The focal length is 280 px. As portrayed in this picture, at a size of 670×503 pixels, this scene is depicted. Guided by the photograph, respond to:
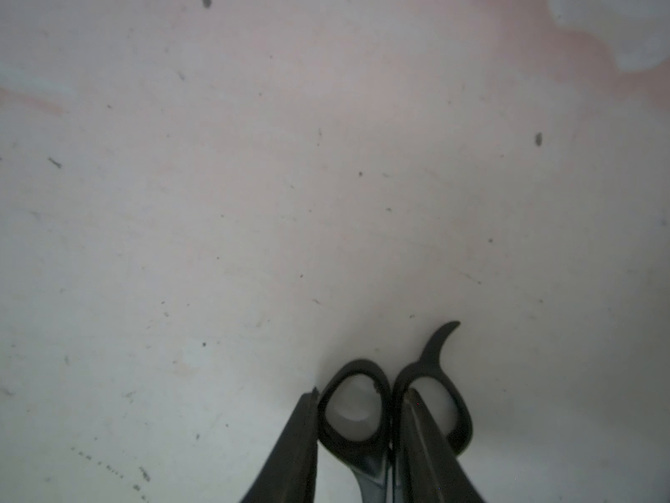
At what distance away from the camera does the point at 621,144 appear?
0.082 metres

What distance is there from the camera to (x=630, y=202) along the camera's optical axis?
0.083m

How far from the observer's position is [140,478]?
11.0 centimetres

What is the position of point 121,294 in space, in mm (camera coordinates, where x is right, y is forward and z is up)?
(-74, 105, -14)

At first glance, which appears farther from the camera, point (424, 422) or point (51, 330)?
point (51, 330)

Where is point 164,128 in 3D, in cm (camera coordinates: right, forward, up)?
(-5.7, 9.9, 3.9)

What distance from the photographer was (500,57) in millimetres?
85

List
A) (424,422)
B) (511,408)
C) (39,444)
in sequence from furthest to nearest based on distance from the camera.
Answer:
1. (39,444)
2. (511,408)
3. (424,422)

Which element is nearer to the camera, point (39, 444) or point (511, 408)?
point (511, 408)

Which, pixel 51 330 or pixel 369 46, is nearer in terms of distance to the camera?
pixel 369 46

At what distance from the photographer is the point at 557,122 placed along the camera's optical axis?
0.084m

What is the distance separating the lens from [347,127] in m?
0.092

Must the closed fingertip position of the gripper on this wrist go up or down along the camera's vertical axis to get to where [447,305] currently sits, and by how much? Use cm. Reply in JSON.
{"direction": "up", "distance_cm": 3.2}

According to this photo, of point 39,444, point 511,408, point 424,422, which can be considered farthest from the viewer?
point 39,444

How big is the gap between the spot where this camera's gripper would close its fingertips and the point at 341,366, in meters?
0.014

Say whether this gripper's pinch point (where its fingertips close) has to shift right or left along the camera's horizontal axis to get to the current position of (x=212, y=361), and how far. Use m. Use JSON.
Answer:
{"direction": "left", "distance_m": 0.051}

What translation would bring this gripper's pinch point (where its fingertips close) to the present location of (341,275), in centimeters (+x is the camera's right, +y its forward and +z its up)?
(-0.6, 0.0, 4.2)

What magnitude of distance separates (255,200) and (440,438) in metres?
0.083

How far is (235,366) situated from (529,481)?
109 mm

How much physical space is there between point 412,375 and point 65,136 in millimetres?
141

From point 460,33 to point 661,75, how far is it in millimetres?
64

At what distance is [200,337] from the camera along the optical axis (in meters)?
0.103

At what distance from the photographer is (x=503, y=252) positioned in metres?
0.089

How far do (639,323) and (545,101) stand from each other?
0.075 m

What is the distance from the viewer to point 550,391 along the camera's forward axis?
0.297ft

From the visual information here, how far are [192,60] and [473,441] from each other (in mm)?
153

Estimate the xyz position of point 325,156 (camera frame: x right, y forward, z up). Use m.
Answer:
(-0.003, 0.093, 0.029)
